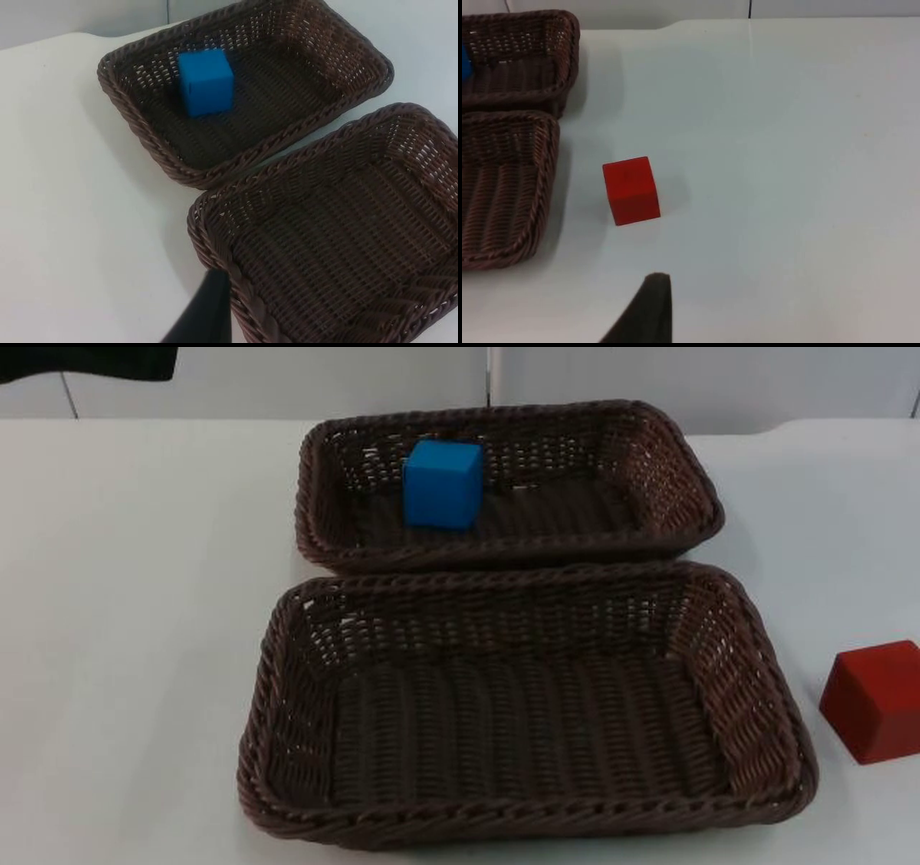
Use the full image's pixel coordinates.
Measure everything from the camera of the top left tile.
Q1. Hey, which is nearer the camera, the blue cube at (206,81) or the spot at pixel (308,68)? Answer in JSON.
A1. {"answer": "blue cube at (206,81)"}

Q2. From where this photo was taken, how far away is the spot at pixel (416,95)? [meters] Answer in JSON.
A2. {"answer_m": 0.579}

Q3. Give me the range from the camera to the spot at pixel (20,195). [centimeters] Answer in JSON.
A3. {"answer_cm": 45.1}

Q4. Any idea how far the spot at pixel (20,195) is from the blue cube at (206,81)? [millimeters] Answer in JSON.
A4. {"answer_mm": 223}

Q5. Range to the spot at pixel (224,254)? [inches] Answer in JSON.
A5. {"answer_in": 15.5}

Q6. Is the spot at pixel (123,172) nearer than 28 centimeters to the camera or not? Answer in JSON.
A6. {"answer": false}

